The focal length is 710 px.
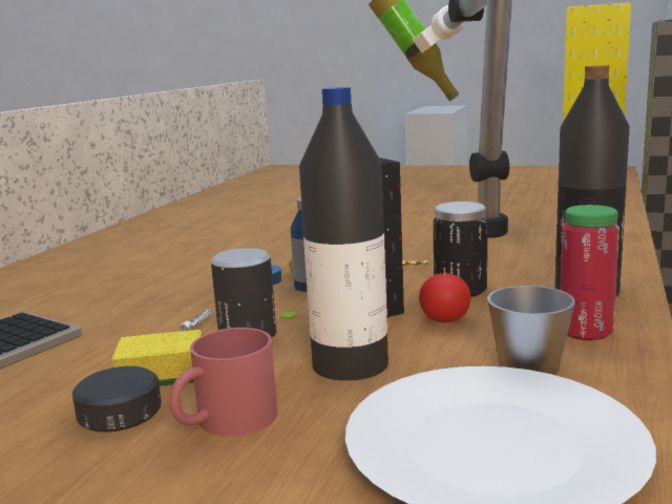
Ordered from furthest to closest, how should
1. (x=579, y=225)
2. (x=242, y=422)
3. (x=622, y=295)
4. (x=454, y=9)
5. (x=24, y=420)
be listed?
(x=454, y=9) → (x=622, y=295) → (x=579, y=225) → (x=24, y=420) → (x=242, y=422)

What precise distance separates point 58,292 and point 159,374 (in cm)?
43.6

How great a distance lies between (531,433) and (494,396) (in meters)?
0.07

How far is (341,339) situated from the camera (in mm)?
767

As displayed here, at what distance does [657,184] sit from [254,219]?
97.9cm

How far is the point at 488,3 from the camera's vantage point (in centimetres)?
118.8

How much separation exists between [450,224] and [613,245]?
0.24m

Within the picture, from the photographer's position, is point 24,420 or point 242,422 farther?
point 24,420

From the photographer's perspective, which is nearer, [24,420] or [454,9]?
[24,420]

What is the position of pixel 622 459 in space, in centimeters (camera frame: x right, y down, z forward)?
(23.6, 17.1, 58.6)

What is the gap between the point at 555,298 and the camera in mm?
792

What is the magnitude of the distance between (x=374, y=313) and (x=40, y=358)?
43.0cm

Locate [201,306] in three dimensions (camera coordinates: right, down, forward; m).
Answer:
(-0.197, 0.079, 1.040)

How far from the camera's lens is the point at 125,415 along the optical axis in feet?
2.28

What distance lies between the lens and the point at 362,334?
2.518 feet

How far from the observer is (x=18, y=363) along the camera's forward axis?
0.87 metres

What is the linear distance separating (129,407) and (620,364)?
52.2cm

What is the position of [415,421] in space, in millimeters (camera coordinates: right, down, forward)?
(76, 162, 678)

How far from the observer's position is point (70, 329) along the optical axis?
0.94 metres

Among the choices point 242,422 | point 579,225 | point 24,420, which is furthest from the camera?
point 579,225

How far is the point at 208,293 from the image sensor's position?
3.589ft

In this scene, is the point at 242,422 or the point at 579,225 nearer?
the point at 242,422

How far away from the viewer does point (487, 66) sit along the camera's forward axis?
4.021ft
